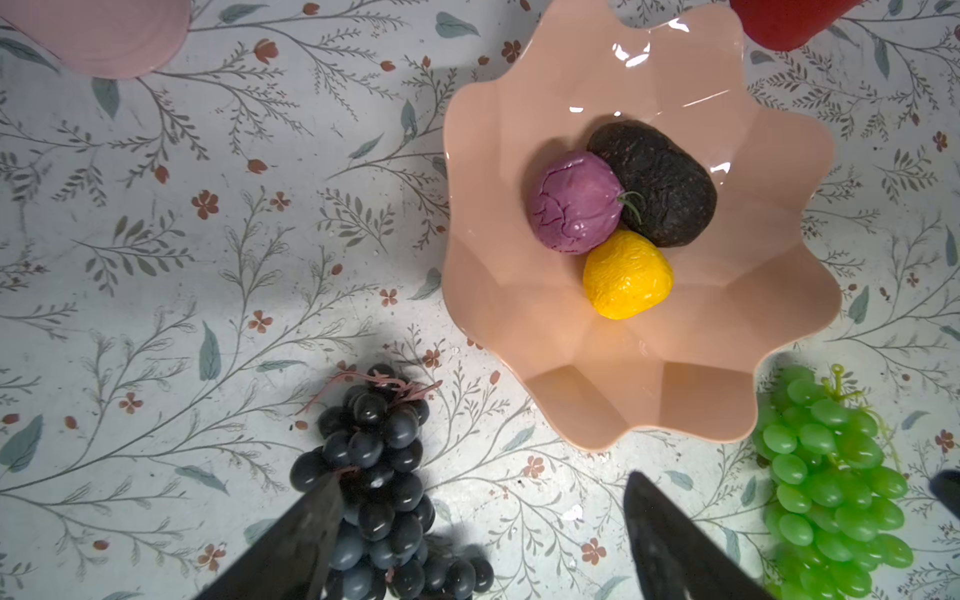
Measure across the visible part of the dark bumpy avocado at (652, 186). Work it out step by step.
True size: about 9.0 cm
Opposite edges: (592, 134), (703, 229)
Size in pixels = sqrt((703 - 592)^2 + (229 - 134)^2) = 146 px
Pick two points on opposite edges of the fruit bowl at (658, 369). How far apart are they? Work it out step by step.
True size: about 23.0 cm
Opposite edges: (641, 29), (641, 427)
Size in pixels = 427 - 29 = 398 px
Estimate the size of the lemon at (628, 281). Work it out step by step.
True size: about 4.7 cm
Opposite edges: (599, 245), (650, 307)
Size in pixels = sqrt((650 - 599)^2 + (307 - 245)^2) = 80 px
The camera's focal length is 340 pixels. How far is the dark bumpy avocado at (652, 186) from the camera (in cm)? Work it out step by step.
Distance = focal length * true size / size in pixels = 340 * 9.0 / 146 = 21.0 cm
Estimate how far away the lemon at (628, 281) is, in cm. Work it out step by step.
Distance = focal length * true size / size in pixels = 340 * 4.7 / 80 = 20.0 cm
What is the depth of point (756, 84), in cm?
28.2
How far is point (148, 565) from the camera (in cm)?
20.7
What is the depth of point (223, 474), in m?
0.214
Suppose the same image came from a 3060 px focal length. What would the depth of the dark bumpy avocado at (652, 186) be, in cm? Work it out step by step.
Distance = focal length * true size / size in pixels = 3060 * 9.0 / 146 = 188.6 cm
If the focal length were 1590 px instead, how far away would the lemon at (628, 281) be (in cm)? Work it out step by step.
Distance = focal length * true size / size in pixels = 1590 * 4.7 / 80 = 93.4 cm
